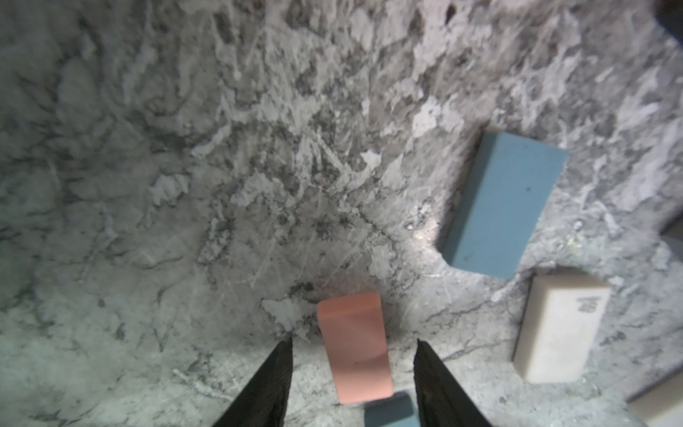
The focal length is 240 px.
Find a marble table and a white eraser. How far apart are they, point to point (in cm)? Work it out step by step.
Marble table: pixel (166, 177), depth ≈ 8.2 cm
White eraser: pixel (557, 329), depth ≈ 9.4 cm
Difference across the image ≈ 15.5 cm
Depth difference = 9.4 − 8.2 = 1.2 cm
Straight-line distance = √(difference across the image² + depth difference²) = √(15.5² + 1.2²) = 15.5 cm
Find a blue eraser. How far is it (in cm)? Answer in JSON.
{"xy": [502, 206], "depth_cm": 7.8}
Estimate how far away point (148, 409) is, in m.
0.115
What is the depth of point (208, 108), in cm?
7.6
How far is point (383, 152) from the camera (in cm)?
8.1
